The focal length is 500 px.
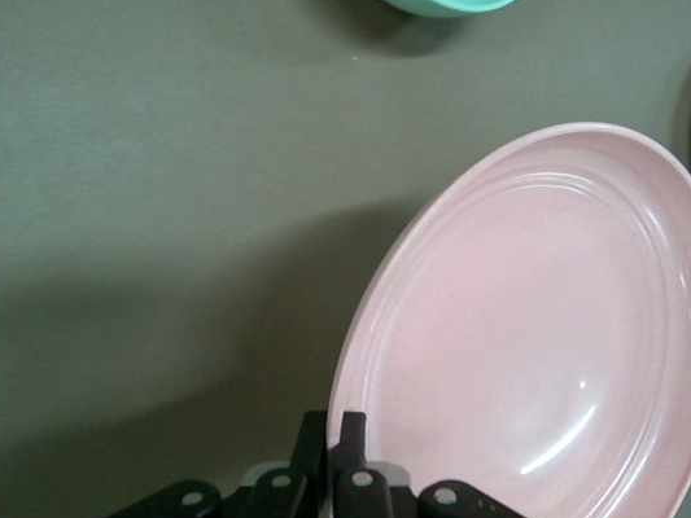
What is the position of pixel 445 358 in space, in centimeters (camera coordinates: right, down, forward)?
(3.7, 3.7, 18.5)

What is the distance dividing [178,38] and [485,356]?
7.73 inches

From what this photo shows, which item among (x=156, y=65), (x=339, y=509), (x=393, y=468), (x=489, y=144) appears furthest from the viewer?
(x=489, y=144)

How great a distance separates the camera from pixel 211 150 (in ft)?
0.80

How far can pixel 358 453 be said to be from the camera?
0.13m

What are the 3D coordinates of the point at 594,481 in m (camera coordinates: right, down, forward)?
(0.104, 0.093, 0.206)

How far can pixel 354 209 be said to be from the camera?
281 mm

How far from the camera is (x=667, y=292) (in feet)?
0.66

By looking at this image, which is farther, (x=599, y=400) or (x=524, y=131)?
(x=524, y=131)

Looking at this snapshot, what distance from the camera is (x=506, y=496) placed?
197 millimetres

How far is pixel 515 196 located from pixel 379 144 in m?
0.12

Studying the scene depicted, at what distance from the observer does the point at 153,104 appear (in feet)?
0.76

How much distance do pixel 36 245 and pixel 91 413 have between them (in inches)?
3.06

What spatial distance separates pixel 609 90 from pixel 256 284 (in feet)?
1.02

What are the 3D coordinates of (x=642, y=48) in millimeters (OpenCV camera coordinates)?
(239, -170, 390)

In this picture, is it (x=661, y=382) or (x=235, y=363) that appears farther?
(x=235, y=363)

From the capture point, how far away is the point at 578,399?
0.20 m

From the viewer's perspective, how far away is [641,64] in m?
0.39

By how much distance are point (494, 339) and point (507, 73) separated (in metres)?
0.21

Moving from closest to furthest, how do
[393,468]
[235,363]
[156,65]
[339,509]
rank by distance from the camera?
[339,509], [393,468], [156,65], [235,363]

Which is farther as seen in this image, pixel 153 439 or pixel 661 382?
pixel 153 439

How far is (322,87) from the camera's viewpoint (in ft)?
0.88

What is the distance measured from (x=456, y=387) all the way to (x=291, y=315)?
10.9 cm
